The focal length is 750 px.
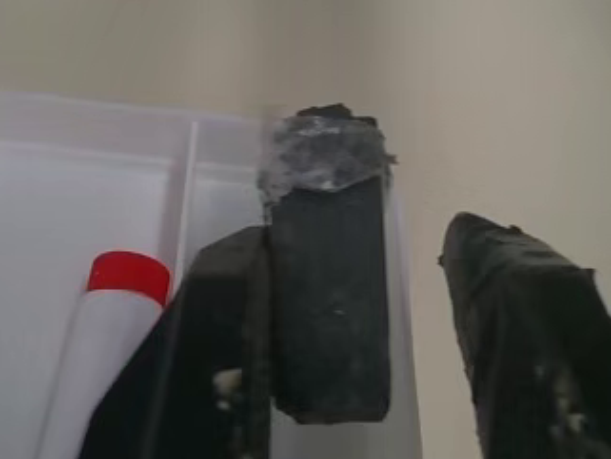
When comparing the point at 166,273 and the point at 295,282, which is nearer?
the point at 295,282

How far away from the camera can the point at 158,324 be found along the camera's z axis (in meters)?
0.074

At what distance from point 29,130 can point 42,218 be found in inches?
0.79

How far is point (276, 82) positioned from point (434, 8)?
52 mm

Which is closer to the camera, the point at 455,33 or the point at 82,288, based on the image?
the point at 82,288

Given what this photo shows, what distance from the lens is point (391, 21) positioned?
18.8 cm

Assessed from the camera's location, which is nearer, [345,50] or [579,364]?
[579,364]

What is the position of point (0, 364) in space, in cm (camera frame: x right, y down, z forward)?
(-5.2, 2.3, 13.0)

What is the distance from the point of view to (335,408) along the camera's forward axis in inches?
3.46

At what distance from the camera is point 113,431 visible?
6.4cm

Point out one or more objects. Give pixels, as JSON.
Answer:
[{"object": "red marker", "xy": [103, 372]}]

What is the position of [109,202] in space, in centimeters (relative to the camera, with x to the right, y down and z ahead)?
(-3.8, -0.5, 14.7)

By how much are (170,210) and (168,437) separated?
0.090m

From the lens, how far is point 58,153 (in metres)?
0.150

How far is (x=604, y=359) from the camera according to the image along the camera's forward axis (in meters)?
0.068

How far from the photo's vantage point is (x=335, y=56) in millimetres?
179

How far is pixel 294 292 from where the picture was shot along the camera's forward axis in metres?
0.090

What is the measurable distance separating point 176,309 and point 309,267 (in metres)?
0.021
